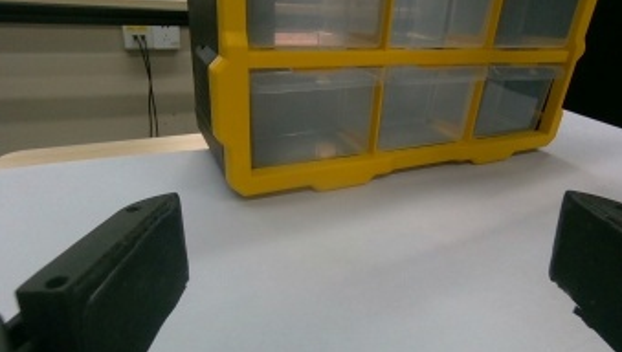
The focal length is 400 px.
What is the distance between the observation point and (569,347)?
0.704ft

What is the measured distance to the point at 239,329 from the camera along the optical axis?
218 millimetres

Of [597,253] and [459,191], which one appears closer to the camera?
[597,253]

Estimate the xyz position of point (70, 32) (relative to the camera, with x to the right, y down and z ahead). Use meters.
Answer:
(-0.777, -0.467, 1.326)

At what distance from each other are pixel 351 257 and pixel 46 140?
1.514 meters

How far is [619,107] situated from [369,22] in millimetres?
975

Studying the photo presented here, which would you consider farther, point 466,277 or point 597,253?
point 466,277

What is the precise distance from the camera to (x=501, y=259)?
11.20 inches

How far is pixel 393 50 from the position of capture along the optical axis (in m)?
0.334

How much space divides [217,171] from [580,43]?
413 millimetres

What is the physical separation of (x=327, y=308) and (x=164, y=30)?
1.422m

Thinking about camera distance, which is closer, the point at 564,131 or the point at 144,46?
the point at 564,131

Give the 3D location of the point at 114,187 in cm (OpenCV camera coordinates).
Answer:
(-16.9, 1.0, 35.0)

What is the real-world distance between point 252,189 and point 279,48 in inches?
4.48

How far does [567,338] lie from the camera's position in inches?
8.69

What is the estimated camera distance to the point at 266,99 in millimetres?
318

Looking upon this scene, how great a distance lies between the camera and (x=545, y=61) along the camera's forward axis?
413mm

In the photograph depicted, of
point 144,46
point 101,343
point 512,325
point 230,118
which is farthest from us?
point 144,46

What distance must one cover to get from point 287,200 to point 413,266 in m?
0.123

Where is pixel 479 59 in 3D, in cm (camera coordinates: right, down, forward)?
(16.2, -11.2, 37.6)

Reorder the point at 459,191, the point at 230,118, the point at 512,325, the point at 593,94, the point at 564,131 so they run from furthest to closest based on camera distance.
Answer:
the point at 593,94
the point at 564,131
the point at 459,191
the point at 230,118
the point at 512,325

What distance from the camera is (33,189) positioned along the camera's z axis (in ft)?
1.121

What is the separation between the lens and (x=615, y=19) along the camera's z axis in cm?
93.2
